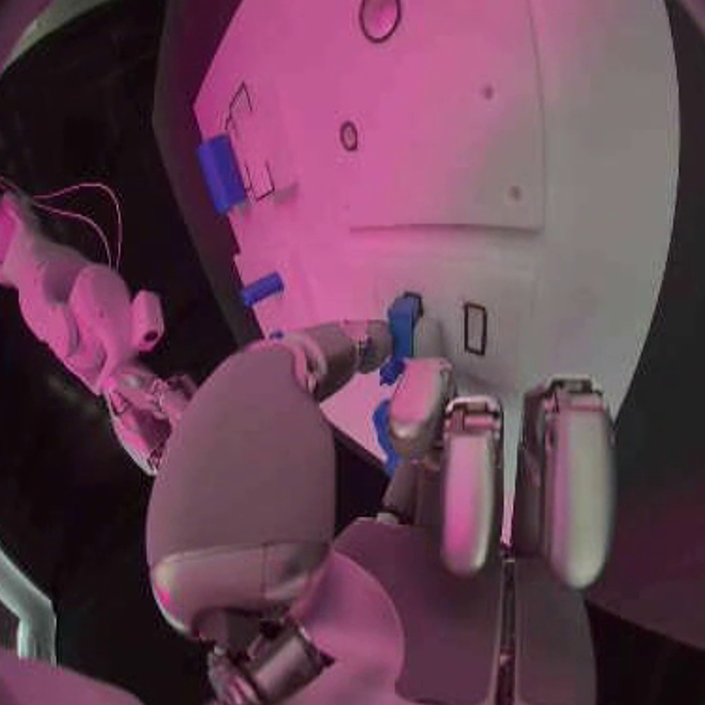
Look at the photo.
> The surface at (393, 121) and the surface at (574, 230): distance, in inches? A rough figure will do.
3
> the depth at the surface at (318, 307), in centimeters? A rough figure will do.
22
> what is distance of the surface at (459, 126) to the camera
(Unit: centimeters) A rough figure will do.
8
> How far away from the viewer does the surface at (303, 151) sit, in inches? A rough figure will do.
6
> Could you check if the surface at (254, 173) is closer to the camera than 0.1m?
No.
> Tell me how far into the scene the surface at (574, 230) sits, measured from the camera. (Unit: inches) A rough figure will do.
3
